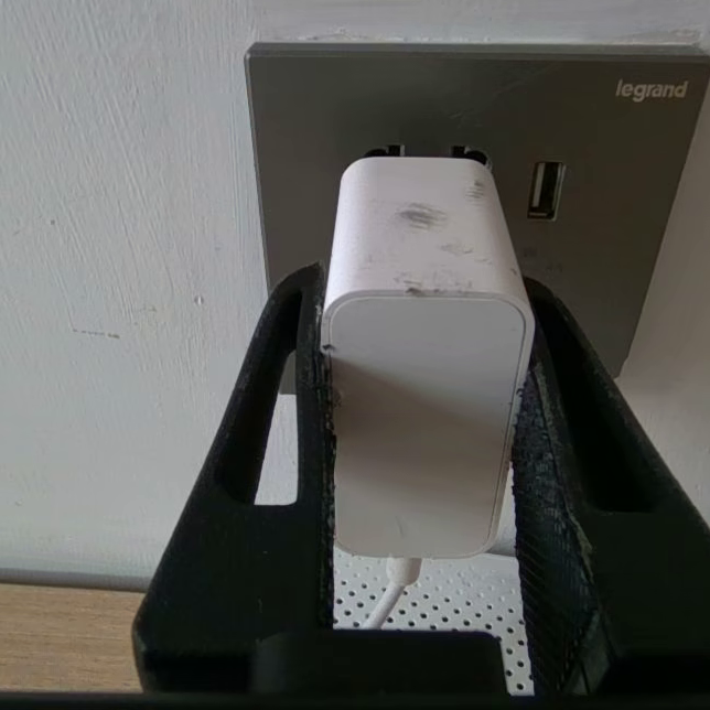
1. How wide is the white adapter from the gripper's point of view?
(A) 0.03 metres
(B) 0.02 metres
(A)
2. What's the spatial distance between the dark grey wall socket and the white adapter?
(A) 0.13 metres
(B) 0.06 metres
(B)
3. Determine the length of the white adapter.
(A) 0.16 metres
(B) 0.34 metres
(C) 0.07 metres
(C)
